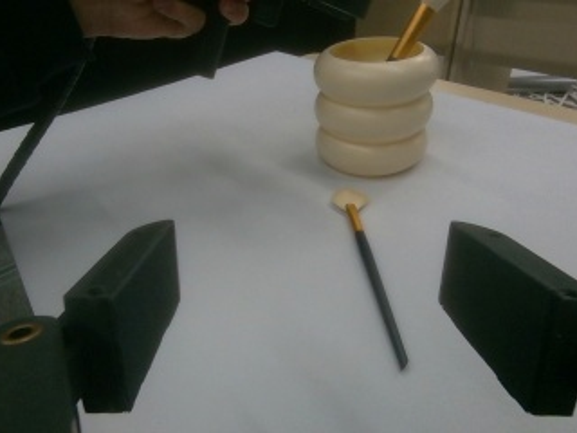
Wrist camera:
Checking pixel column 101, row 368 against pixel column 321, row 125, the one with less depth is pixel column 101, row 368.
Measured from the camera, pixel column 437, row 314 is 0.230 meters away.
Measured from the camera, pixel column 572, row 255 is 0.262 meters away.
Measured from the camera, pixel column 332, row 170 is 0.369 meters away.
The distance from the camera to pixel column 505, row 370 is 0.083 meters.
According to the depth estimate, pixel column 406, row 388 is 0.196 meters from the camera.
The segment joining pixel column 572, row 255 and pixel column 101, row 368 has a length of 0.293 meters.
